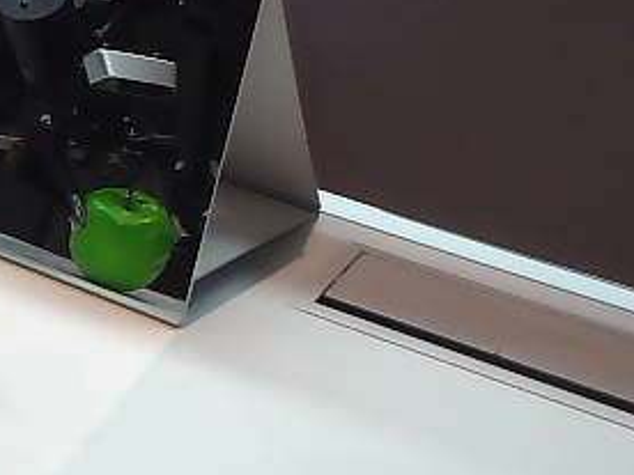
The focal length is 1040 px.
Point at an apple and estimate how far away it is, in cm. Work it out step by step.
Pixel: (122, 244)
Edges: (104, 283), (142, 194)
Size in pixels = √((142 − 104)² + (283 − 194)²) = 97 px
Physical size ≈ 6.1 cm
Depth = focal length × physical size / size in pixels = 1040 × 6.1 / 97 = 65.4 cm
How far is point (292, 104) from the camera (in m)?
0.68
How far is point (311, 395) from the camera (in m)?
0.59
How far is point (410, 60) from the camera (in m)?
0.72
